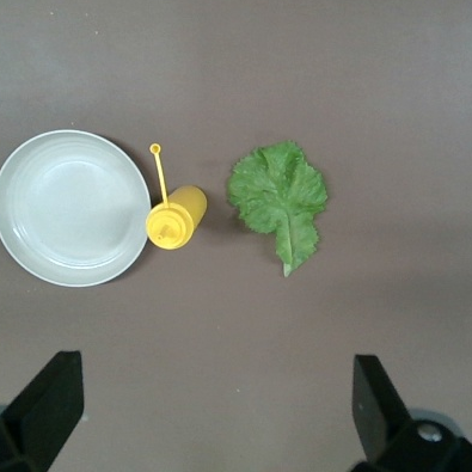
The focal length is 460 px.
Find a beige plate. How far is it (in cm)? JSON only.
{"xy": [69, 207], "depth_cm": 59.0}
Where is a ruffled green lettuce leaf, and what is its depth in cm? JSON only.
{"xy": [279, 195], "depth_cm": 57.4}
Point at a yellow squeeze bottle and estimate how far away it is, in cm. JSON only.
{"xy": [177, 218], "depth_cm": 44.4}
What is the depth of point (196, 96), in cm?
57.3
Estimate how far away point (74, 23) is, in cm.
55.9
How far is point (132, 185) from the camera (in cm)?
57.9
